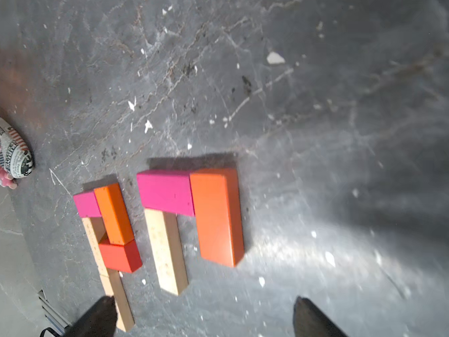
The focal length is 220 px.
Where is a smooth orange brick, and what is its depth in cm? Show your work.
Position in the image: (213, 184)
Edge pixels: (213, 169), (221, 264)
Apparent size = sqrt((221 - 213)^2 + (264 - 169)^2) = 95 px
Actual size ≈ 6.3 cm
Distance = focal length * actual size / apparent size = 220 * 6.3 / 95 = 14.6 cm
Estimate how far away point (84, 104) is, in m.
0.24
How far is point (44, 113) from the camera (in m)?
0.31
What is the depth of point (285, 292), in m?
0.15
